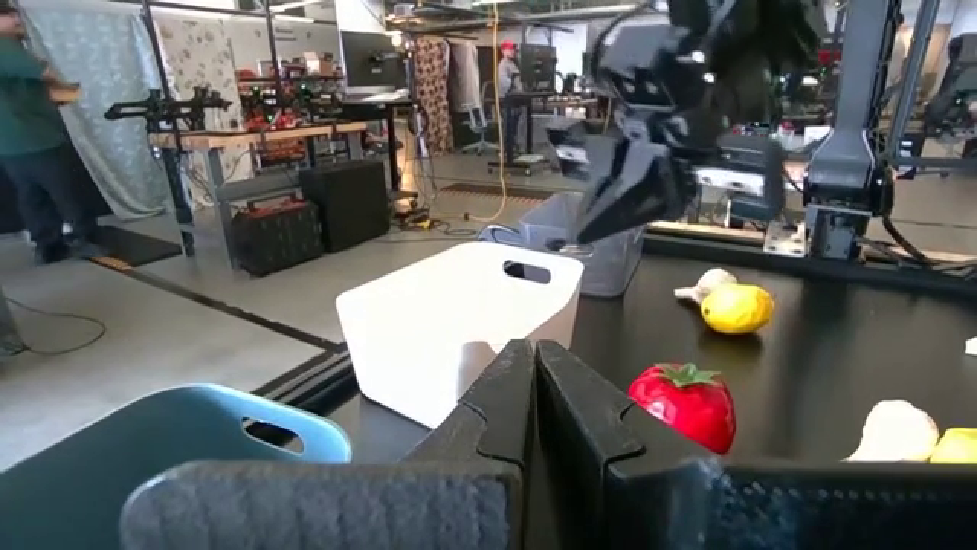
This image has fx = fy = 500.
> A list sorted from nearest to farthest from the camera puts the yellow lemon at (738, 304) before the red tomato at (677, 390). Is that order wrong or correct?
wrong
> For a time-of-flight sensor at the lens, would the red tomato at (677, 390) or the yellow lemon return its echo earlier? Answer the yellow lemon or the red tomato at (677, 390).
the red tomato
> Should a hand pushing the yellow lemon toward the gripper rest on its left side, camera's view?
no
